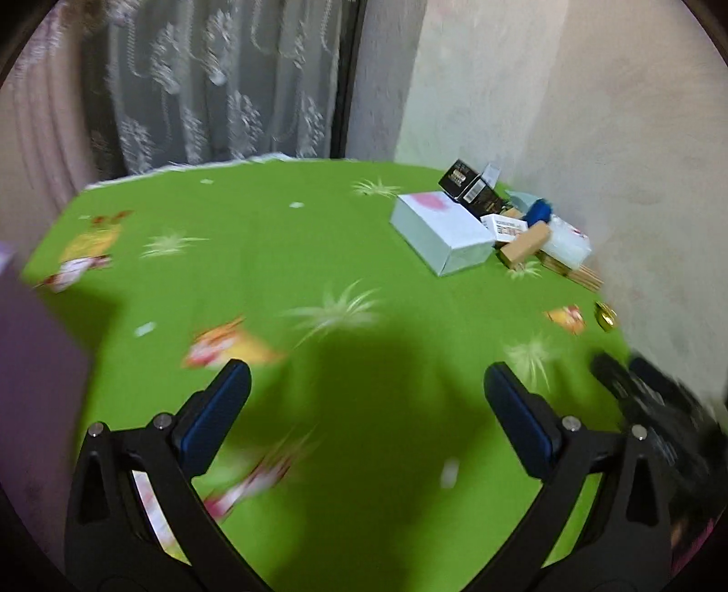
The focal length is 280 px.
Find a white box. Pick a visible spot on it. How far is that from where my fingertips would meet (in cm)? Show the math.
Where the fingertips would meet: pixel (363, 369), depth: about 13.1 cm
White box: pixel (446, 235), depth: about 23.2 cm
Forward = object depth - fingertip depth = 23.2 - 13.1 = 10.1 cm
Right of the fingertips: about 7.1 cm
Down from the fingertips: about -8.8 cm
Total distance = sqrt(forward^2 + right^2 + down^2) = sqrt(10.1^2 + 7.1^2 + (-8.8)^2) = 15.2 cm
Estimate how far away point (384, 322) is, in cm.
20.1
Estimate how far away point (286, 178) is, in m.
0.314
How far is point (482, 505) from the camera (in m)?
0.123
